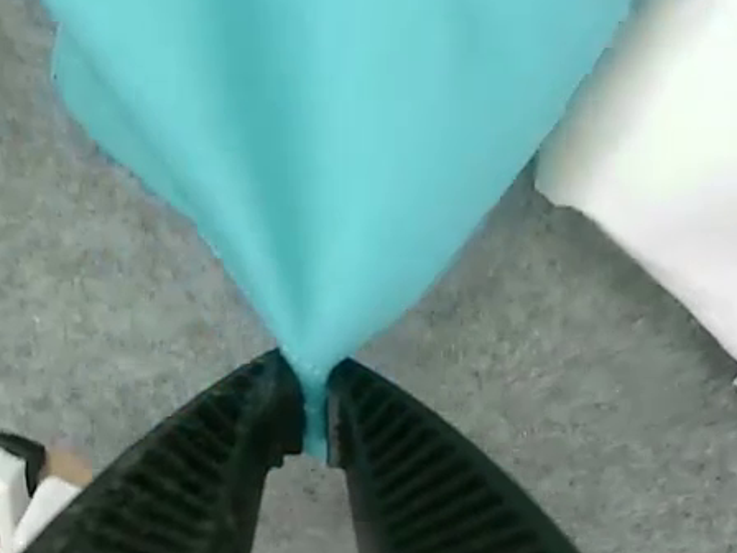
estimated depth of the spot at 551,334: 244mm.
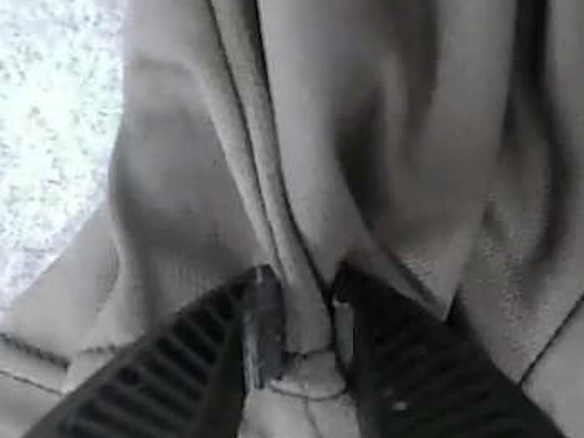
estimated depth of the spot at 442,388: 99mm.
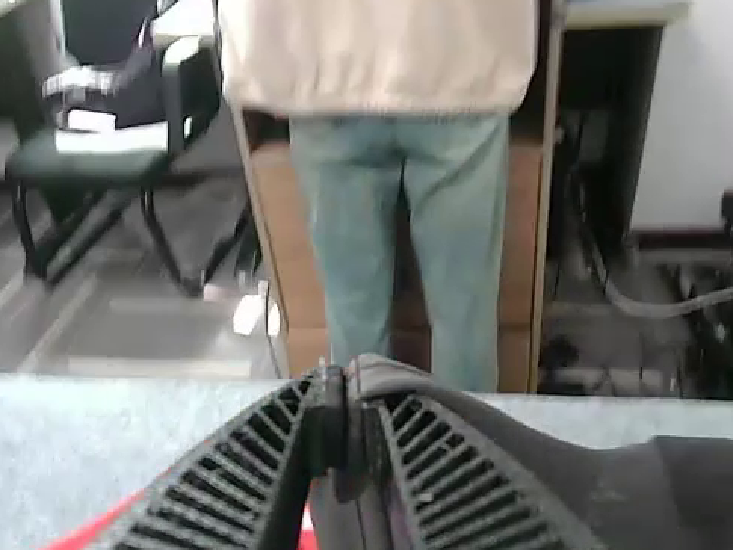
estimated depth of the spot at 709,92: 1517mm.
